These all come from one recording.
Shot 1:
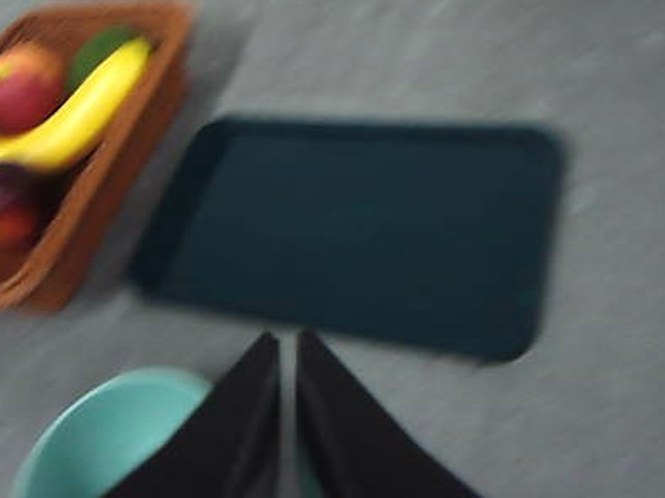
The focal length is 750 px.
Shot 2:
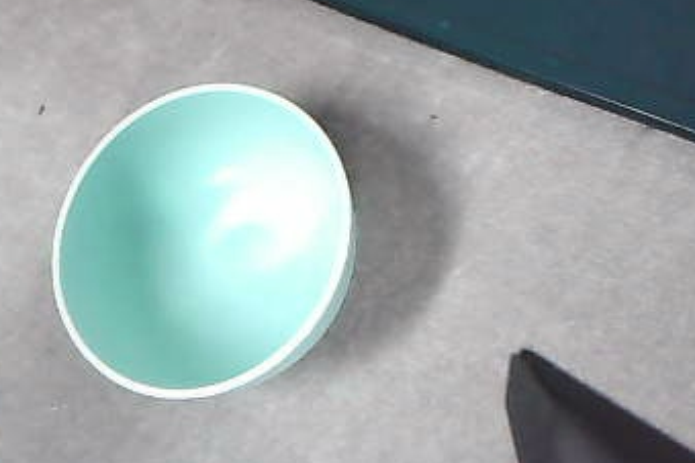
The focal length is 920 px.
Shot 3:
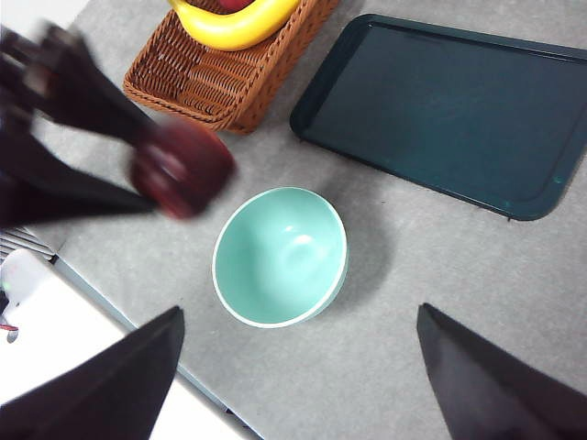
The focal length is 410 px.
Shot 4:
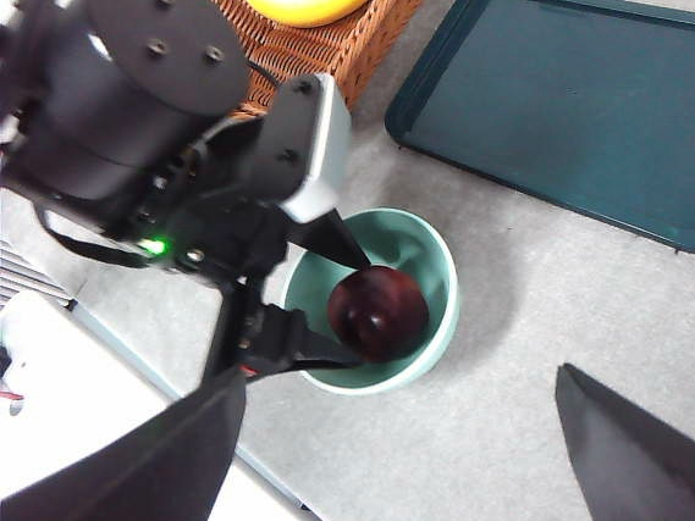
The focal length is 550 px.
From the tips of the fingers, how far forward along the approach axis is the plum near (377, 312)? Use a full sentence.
The forward offset of the plum near (377, 312) from the gripper's fingertips along the gripper's pointing direction is 18.7 cm.
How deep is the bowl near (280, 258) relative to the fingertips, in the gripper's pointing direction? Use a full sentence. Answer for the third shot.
The along-axis distance from the fingertips to the bowl near (280, 258) works out to 25.0 cm.
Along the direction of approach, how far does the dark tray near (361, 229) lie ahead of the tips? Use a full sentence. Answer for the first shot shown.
The along-axis distance from the fingertips to the dark tray near (361, 229) works out to 31.8 cm.
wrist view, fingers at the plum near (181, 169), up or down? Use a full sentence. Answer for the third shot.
Seen from the hand camera, aiming at the plum near (181, 169) calls for a shift up.
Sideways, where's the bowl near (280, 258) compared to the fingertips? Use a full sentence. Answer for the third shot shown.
The lateral move that lines the hand up with the bowl near (280, 258) is 2.0 cm left.
